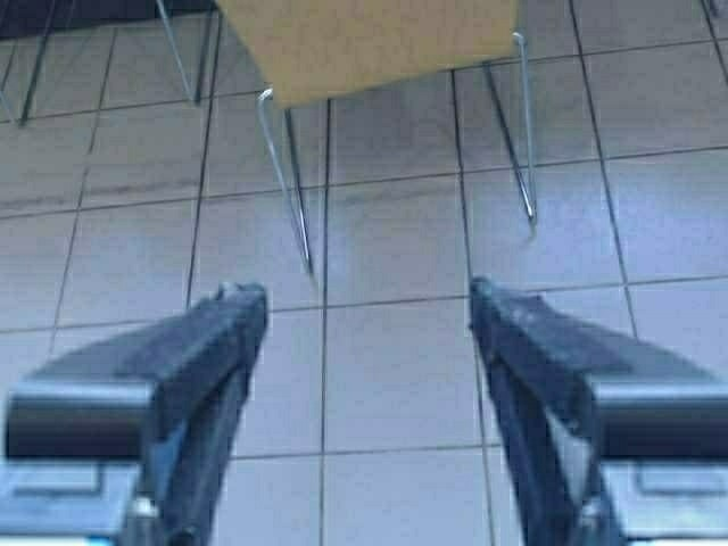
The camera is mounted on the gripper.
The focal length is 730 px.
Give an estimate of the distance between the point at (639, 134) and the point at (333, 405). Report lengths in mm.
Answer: About 802 mm.
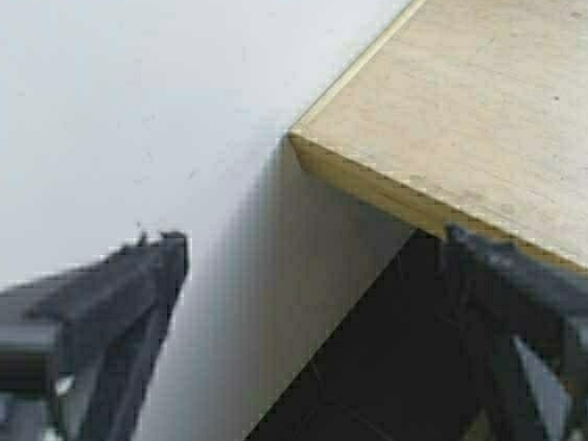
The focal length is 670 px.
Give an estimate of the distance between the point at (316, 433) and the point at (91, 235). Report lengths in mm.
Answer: About 780 mm.
